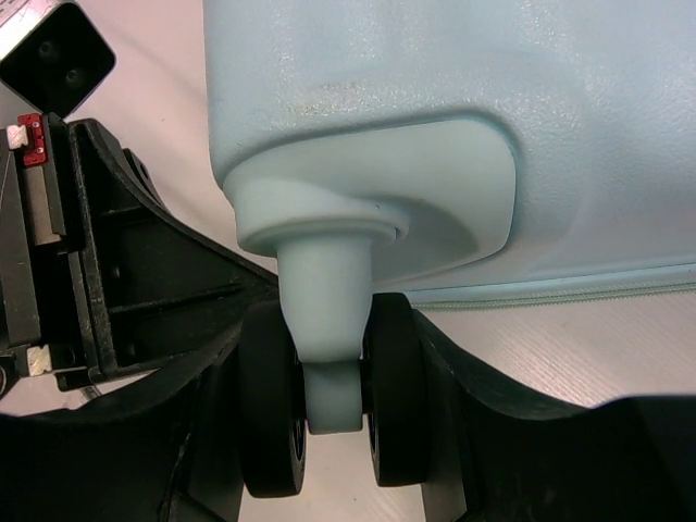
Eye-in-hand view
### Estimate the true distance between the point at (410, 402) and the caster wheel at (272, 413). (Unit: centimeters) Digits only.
3.0

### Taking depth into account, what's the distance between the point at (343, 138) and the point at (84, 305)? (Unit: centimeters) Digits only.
11.8

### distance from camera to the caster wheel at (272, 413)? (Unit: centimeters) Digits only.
8.6

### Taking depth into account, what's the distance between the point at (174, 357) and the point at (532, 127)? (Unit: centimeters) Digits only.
14.1

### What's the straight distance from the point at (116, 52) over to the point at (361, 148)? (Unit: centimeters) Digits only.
43.2

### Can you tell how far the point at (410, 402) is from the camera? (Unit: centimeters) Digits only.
7.2

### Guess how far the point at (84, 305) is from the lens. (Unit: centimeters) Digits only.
15.3

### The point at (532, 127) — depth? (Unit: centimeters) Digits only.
9.8

